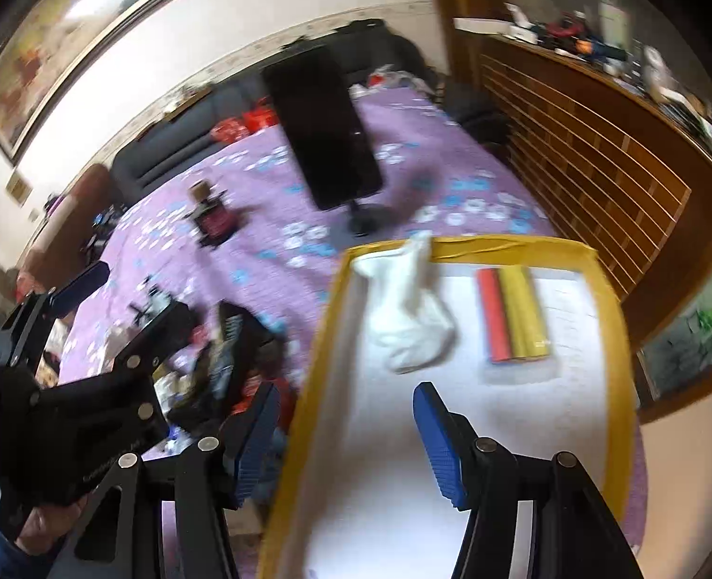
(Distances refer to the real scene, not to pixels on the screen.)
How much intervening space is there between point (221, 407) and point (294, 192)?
0.32 metres

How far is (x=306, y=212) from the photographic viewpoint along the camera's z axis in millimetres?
375

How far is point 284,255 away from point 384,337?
7.17 inches

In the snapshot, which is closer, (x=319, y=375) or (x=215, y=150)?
(x=319, y=375)

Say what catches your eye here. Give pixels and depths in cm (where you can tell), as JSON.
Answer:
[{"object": "yellow-rimmed tray", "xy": [611, 315]}, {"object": "white sock", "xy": [410, 315], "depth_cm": 21.1}]

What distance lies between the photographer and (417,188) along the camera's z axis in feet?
1.11

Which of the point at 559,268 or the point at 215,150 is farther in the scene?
the point at 215,150

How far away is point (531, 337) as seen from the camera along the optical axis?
186 millimetres

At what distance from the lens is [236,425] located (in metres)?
0.08

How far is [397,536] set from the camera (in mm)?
149

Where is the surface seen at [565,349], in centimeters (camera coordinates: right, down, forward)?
(17.1, 4.4, 18.7)

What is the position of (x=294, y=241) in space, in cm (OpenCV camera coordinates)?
(-7.6, -5.9, 34.9)

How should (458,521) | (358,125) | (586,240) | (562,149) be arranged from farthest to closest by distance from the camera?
(586,240), (562,149), (358,125), (458,521)

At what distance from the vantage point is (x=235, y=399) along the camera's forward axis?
8.36 inches

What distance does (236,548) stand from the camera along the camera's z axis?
16.3 cm

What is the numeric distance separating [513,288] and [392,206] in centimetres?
18.3

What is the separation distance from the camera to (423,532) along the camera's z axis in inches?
5.77

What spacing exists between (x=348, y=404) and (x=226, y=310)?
13.3cm
